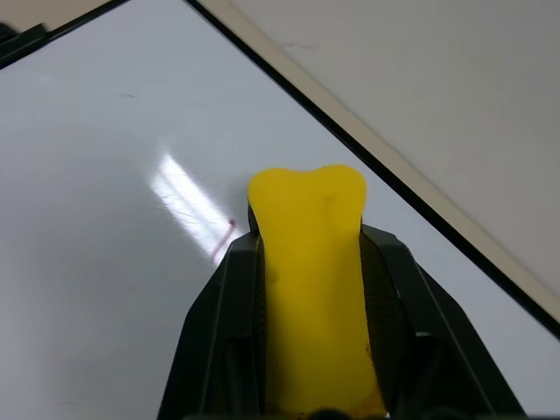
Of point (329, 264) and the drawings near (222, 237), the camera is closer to point (329, 264).
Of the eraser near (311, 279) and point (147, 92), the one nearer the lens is the eraser near (311, 279).
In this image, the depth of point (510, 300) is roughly 111mm.
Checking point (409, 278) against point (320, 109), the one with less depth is point (409, 278).
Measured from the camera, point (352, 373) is 79mm away.
